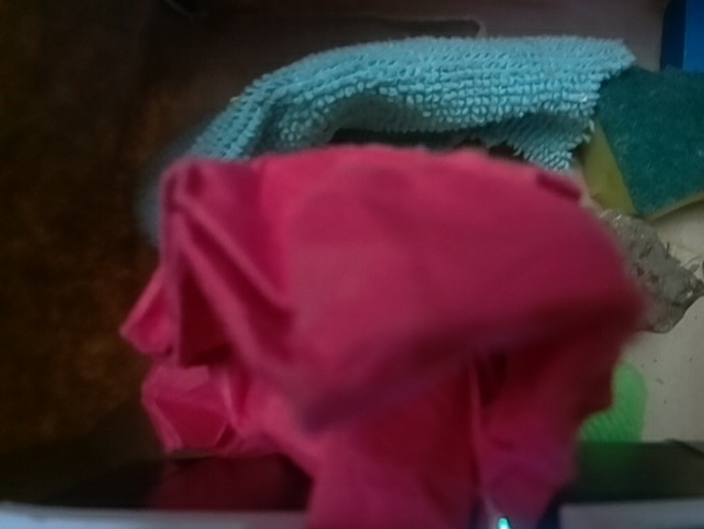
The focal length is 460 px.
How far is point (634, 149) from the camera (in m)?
0.116
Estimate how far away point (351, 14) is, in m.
0.147
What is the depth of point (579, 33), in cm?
14.4
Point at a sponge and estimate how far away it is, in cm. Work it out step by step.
Pixel: (682, 137)
Endpoints: (696, 201), (701, 74)
Size in the image = sqrt((701 - 696)**2 + (201 - 74)**2) = 127 px
True size ~ 3.4 cm
Depth = focal length * true size / size in the image = 460 * 3.4 / 127 = 12.3 cm
